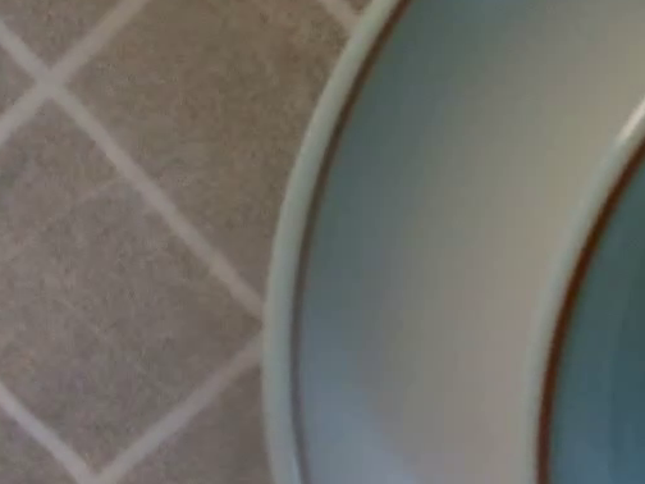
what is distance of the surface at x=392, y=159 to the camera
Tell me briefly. Maybe 0.155 m.
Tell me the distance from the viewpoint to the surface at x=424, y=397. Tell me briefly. Looks like 0.166 m.
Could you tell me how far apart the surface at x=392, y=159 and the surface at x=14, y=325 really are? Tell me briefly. Approximately 0.067 m.
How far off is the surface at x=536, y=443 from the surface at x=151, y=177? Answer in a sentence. My estimate is 0.068 m.
